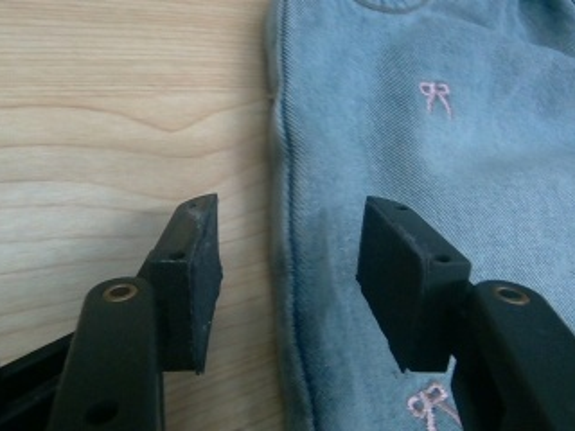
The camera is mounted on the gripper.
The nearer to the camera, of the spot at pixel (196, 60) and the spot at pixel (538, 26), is the spot at pixel (196, 60).
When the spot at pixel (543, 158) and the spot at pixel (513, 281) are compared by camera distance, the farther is the spot at pixel (543, 158).
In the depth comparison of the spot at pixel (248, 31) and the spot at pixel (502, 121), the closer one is the spot at pixel (248, 31).
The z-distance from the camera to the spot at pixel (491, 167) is 7 in.
